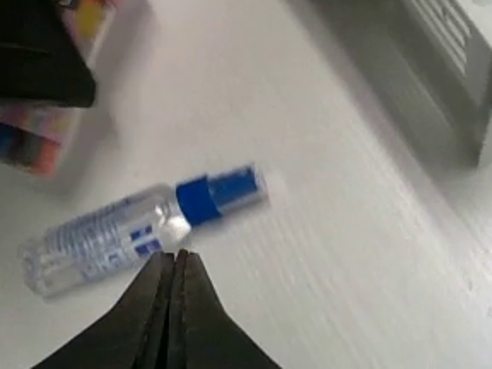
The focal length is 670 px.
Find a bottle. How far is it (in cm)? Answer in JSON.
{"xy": [111, 240], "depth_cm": 33.1}
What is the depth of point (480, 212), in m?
0.30
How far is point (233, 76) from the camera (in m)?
0.36
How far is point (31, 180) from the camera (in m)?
0.38
